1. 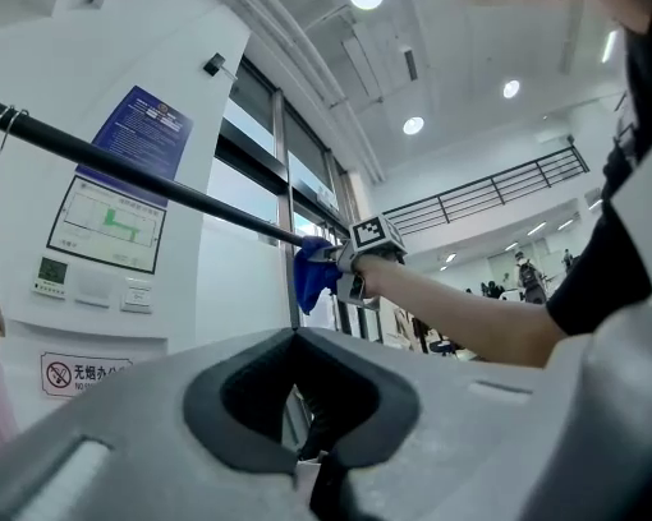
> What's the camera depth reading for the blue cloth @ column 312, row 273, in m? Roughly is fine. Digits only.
0.4
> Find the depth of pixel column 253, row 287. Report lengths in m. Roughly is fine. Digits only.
1.2
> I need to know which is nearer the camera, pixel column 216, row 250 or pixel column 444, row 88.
pixel column 216, row 250
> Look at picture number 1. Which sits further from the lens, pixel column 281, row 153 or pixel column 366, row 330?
pixel column 366, row 330
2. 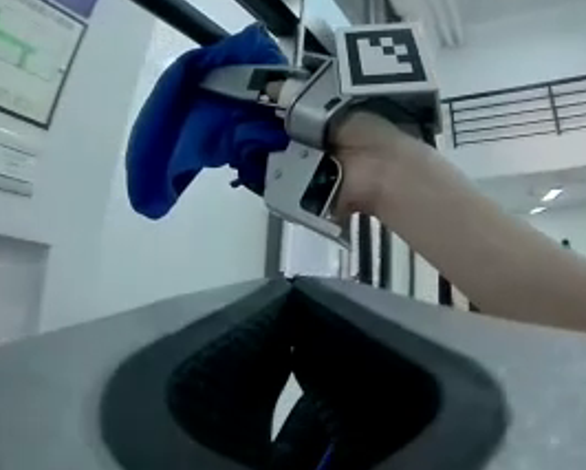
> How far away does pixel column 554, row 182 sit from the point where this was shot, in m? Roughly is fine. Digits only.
4.2
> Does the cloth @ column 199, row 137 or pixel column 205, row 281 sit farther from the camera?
pixel column 205, row 281
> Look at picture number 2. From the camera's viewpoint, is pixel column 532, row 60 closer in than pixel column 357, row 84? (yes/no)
No
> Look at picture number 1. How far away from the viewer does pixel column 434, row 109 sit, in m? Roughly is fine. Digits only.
3.7
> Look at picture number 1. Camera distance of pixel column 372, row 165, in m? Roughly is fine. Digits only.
4.6
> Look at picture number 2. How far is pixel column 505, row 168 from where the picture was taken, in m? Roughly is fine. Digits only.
4.2
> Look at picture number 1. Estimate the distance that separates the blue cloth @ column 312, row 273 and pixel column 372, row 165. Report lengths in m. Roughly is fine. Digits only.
5.0
